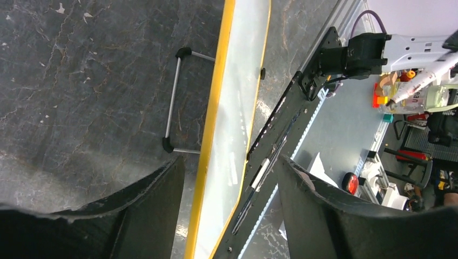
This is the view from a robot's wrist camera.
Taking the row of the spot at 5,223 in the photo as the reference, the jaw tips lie above it.
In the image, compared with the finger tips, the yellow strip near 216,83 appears higher.
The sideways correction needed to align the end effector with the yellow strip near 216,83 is 0.8 centimetres left.
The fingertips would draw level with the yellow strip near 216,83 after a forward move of 3.7 centimetres.
